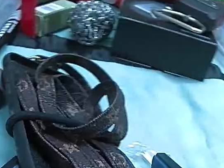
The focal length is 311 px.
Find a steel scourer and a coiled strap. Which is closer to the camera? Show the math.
Steel scourer: at (94, 22), depth ≈ 29.2 cm
Coiled strap: at (75, 137), depth ≈ 14.8 cm
Depths: 14.8 < 29.2
Answer: coiled strap
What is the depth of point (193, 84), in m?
0.302
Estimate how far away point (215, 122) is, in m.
0.261
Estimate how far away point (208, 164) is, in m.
0.217
